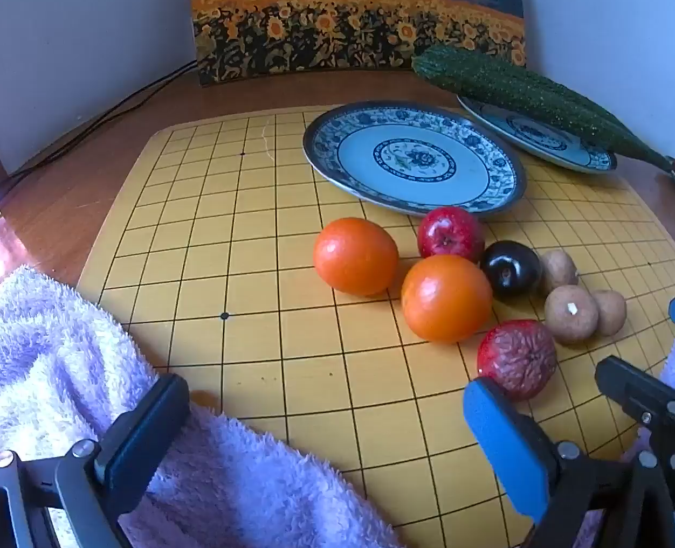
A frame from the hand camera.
Please determine how far apart the dark plum at 511,269 and the empty blue-patterned plate at 415,164 are. Tell me briefly.
approx 4.2 inches
Tell me whether the red apple at 445,234 is closer to the camera than the fluffy purple towel at 232,509. (Y/N)
N.
Tell me if the dark plum at 511,269 is beyond 10 inches from the camera. (Y/N)
N.
Please identify which of the wrinkled red fruit at 517,358 and pixel 49,262 is nearest the camera. Answer in a sentence.
That would be the wrinkled red fruit at 517,358.
